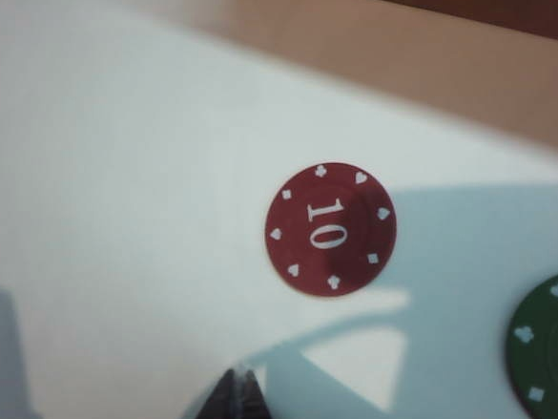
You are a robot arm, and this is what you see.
- camera depth of the red chip at pixel 331,228: 124 millimetres.
- the red chip at pixel 331,228 sideways distance from gripper: Right 23 millimetres.
- EE-frame vertical error the red chip at pixel 331,228: Up 10 millimetres.
